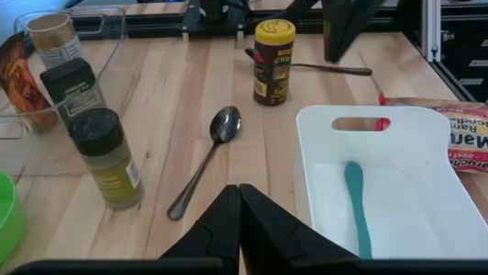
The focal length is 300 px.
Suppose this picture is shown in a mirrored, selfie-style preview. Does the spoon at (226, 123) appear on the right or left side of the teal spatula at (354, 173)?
right
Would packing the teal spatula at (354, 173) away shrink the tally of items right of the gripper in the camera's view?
yes
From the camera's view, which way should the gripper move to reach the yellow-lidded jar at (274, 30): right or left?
right
